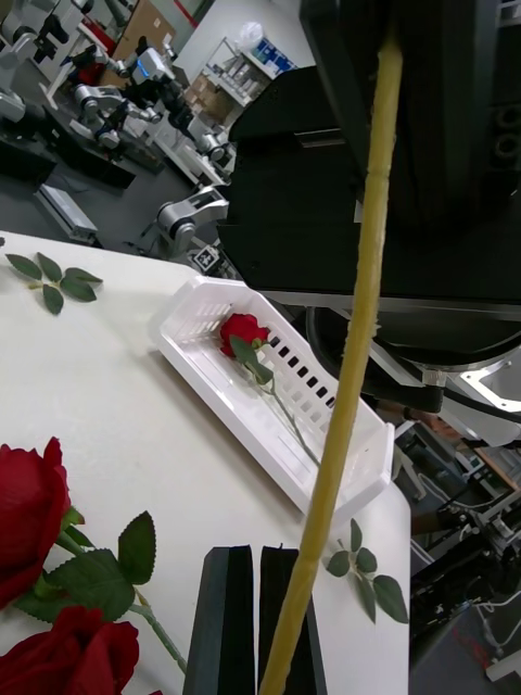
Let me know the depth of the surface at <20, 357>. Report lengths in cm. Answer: Maybe 41.0 centimeters.
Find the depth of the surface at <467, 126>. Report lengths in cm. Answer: Maybe 7.3 centimeters.
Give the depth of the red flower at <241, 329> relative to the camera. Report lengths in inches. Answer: The depth is 28.6 inches.
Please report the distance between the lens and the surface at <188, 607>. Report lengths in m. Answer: Depth: 0.339 meters.
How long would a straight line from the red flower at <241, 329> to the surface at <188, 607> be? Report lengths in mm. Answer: Straight line: 457 millimeters.
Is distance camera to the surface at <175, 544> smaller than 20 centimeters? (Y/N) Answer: N
